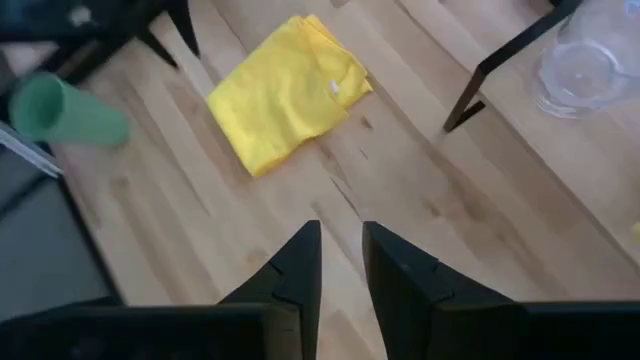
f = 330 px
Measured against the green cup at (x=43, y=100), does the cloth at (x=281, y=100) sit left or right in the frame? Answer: right
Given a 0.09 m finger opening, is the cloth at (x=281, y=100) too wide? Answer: Yes.
